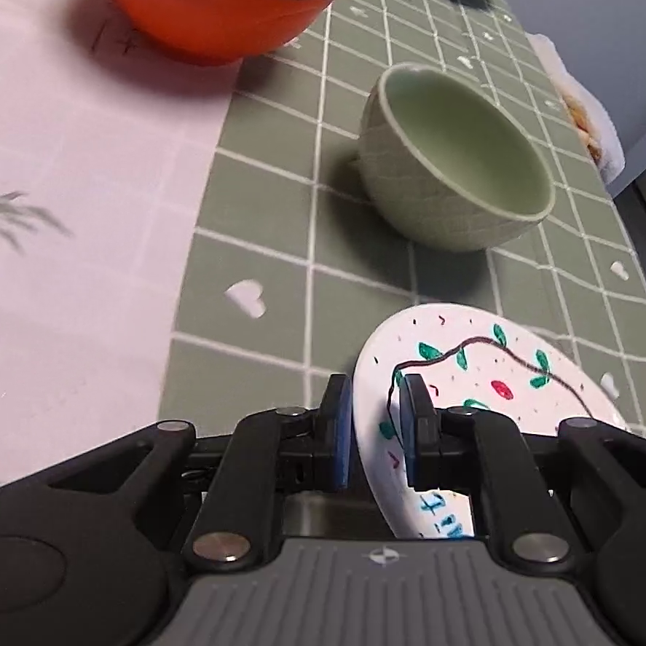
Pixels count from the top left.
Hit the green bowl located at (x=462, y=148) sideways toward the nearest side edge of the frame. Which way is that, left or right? Right
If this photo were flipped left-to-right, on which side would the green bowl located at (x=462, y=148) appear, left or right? Left
